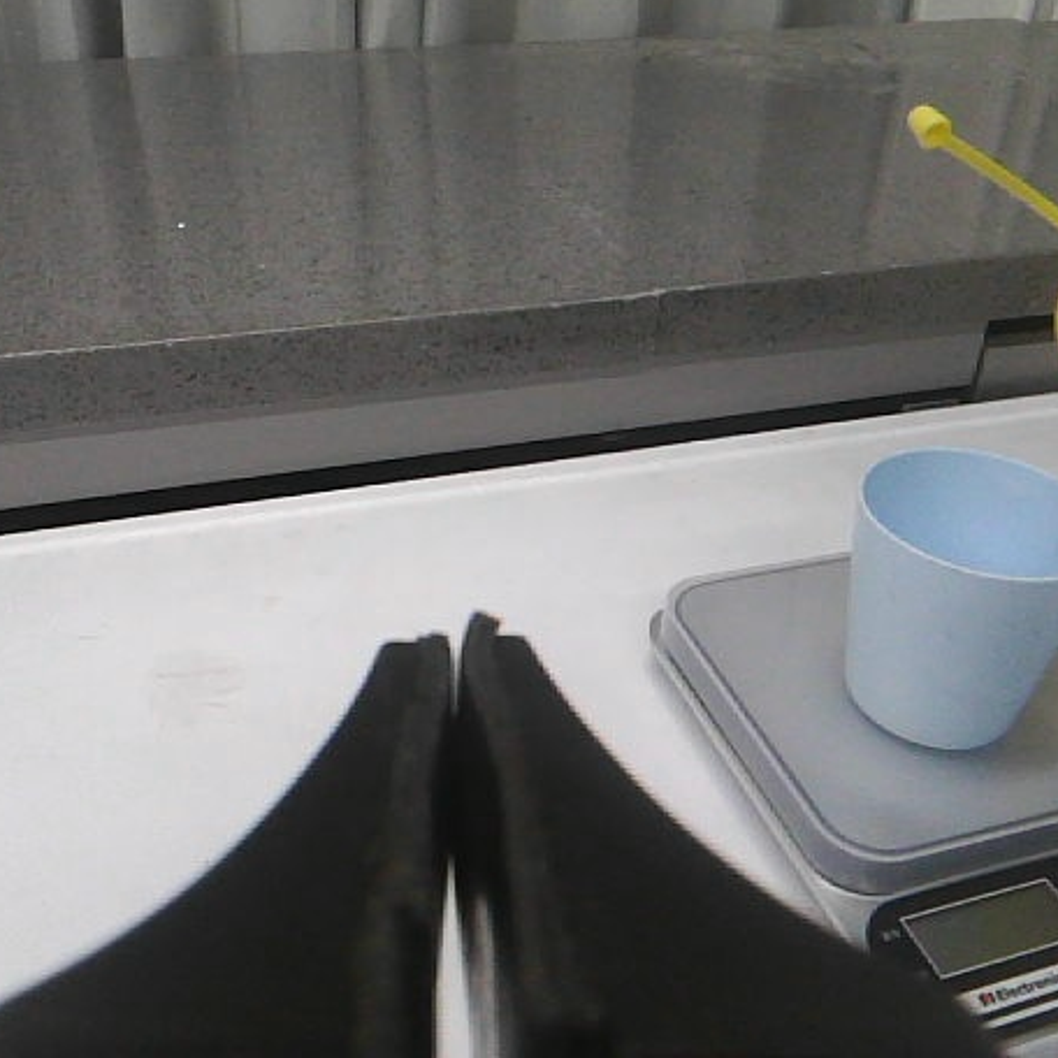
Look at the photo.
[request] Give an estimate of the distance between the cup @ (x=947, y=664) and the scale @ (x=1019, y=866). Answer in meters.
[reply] 0.070m
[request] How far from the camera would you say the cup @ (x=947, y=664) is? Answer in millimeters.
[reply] 365mm
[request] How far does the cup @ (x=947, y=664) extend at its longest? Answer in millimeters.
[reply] 100mm
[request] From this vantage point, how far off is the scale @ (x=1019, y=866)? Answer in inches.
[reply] 14.5in
